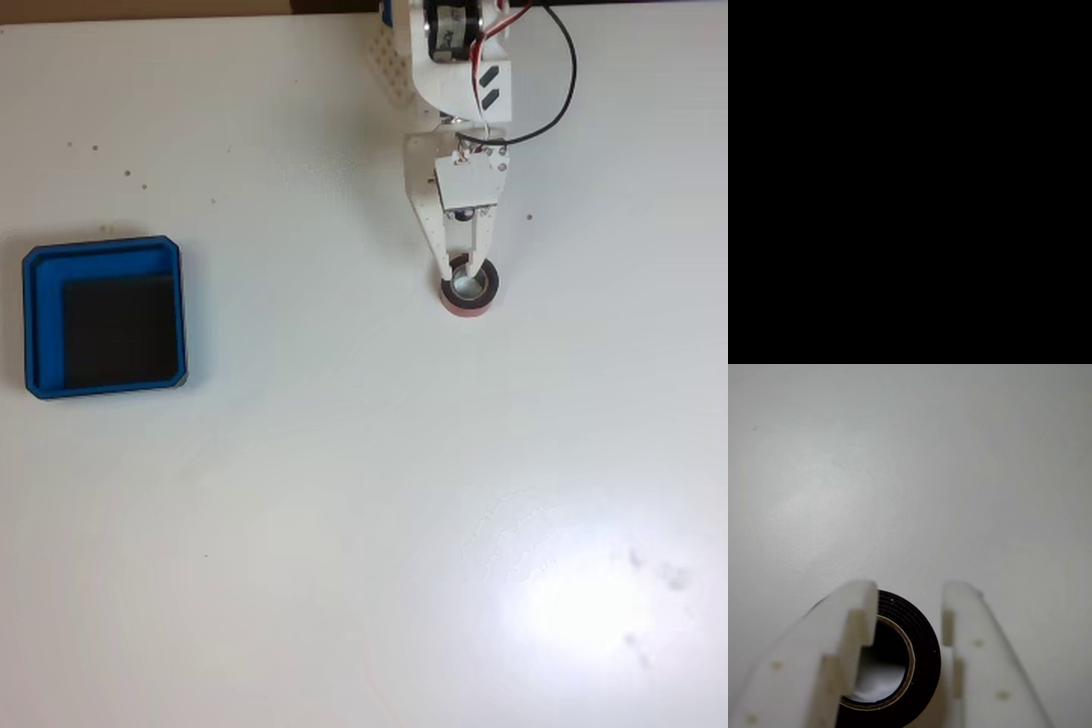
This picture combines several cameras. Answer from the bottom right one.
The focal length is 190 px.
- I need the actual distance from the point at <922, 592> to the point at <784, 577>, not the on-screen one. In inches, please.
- Estimated: 6in.
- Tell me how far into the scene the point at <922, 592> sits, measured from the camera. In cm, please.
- Approximately 20cm.
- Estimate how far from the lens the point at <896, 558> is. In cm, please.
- Its depth is about 21cm.
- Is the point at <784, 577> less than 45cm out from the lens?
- yes
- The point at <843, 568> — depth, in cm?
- Depth: 20cm.
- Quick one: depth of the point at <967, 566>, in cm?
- 21cm.
